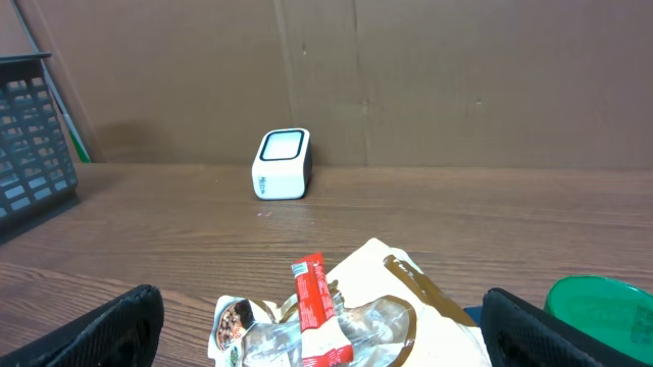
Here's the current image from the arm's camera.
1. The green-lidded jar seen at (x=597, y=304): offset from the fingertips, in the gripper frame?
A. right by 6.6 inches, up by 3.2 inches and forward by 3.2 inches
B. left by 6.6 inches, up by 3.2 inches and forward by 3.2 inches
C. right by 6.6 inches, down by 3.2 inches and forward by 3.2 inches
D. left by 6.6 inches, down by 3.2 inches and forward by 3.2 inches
C
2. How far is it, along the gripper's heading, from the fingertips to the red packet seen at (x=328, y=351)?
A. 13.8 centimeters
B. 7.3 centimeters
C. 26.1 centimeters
B
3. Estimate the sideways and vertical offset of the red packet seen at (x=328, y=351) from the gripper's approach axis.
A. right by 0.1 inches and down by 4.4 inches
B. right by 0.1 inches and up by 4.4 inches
A
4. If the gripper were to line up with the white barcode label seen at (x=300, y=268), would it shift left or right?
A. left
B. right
A
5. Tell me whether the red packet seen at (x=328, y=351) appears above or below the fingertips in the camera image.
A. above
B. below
B
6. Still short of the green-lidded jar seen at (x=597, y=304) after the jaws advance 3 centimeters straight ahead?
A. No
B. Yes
B
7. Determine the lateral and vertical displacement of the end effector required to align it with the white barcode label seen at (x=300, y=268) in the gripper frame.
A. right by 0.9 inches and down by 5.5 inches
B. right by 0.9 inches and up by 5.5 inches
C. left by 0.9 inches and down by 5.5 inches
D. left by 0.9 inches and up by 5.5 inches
C
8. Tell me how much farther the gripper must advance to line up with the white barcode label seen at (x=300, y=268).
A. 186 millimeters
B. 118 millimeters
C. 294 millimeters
A
